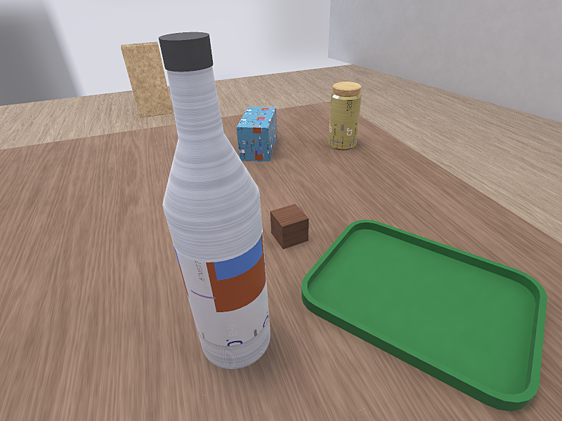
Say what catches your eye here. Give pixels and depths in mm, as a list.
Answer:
- bottle (213, 213): 241 mm
- tray (435, 310): 398 mm
- cube (289, 226): 478 mm
- box (257, 133): 687 mm

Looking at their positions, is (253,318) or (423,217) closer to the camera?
(253,318)

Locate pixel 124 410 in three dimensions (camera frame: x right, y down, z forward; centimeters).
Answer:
(-14.6, 18.7, 32.0)

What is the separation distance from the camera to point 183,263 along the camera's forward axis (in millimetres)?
277

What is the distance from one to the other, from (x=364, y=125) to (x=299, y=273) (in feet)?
1.779

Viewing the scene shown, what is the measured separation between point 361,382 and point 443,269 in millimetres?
198

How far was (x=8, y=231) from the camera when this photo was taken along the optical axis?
549 millimetres

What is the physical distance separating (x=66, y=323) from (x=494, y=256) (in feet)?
1.816

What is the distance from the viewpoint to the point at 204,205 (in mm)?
239

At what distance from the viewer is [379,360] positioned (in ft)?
1.159

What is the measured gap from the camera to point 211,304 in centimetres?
29.3

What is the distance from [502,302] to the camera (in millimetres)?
405

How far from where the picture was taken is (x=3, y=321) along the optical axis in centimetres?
40.7

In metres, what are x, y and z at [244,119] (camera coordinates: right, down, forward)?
(-0.075, -0.190, 0.716)

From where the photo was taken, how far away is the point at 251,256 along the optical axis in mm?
280

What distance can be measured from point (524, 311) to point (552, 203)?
2221 millimetres

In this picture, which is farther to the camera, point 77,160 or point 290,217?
point 77,160

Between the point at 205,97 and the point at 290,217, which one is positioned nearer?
the point at 205,97
